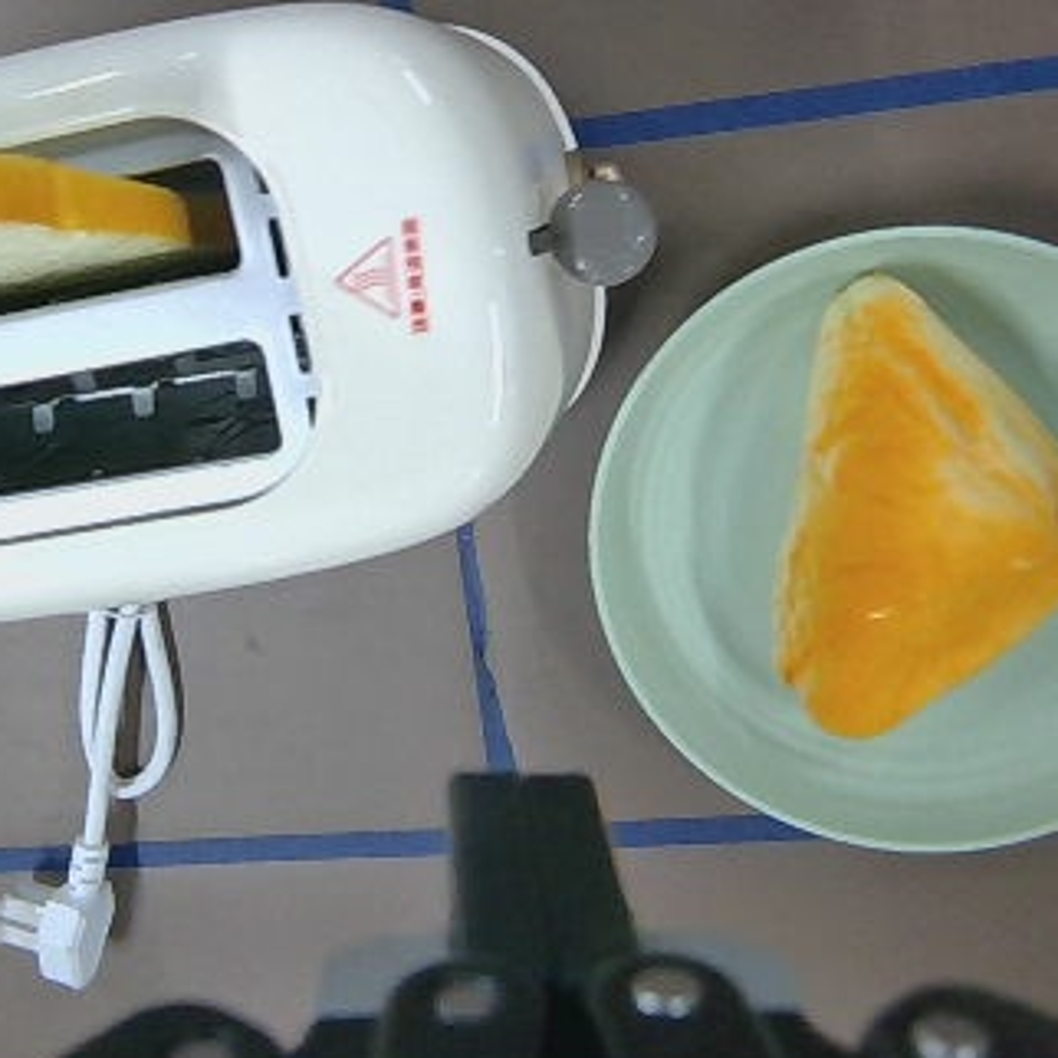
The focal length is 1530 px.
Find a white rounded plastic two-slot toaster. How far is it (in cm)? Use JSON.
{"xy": [310, 395], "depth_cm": 34.1}
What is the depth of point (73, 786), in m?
0.558
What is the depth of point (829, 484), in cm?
44.5
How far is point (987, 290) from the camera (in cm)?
45.8
